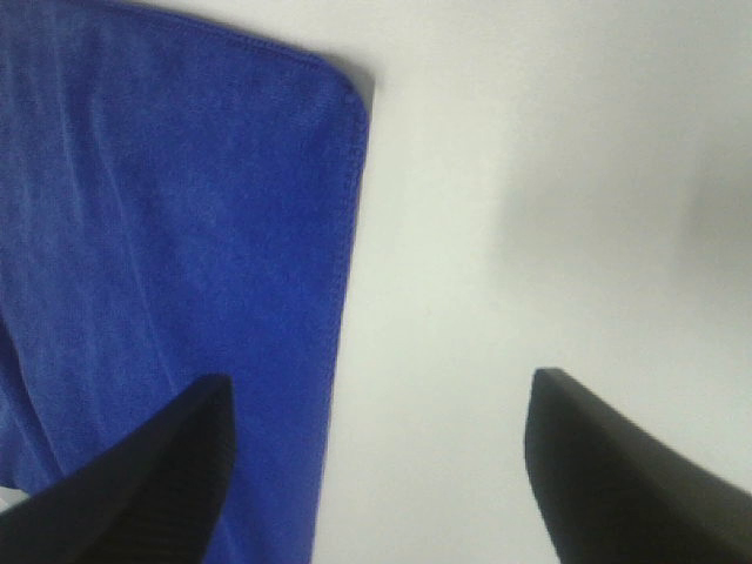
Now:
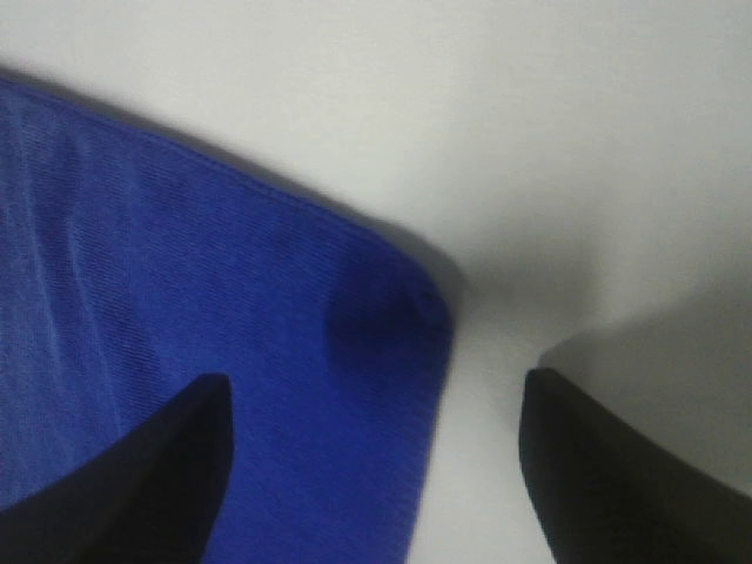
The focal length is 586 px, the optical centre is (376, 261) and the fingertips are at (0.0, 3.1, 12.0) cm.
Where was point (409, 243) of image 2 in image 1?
[340, 64]
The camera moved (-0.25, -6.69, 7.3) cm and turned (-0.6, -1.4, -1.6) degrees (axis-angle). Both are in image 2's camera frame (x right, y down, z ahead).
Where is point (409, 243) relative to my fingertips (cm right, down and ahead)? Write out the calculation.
In image 1: (340, 64)
Lens distortion: small
With the camera's turn undone = (340, 64) rotated by (0.6, 1.4, 1.6) degrees = (360, 57)
Parallax in y = 57 - 243 = -186 px
Pixels from centre = 57 - 261 = -204 px
Depth = (focal length · move down - pixels from centre · move ahead) / parallax = (586 · (-6.69) - (-204) · 7.3) / (-186) = (-3920.34 - (-1489.2)) / (-186) = -2431.14 / (-186) = 13.1 cm
Right of the camera = (x - centre x) · depth / focal length = (409 - 376) · 13.1 / 586 = 0.7 cm
Down from the camera = (y - centre y) · depth / focal length = (243 - 261) · 13.1 / 586 = -0.4 cm
From the fingertips = (right, down, depth) - fingertips = (0.7, -0.4, 13.1) - (0.0, 3.1, 12.0) = (0.7, -3.5, 1.1) cm
Between the fingers? no
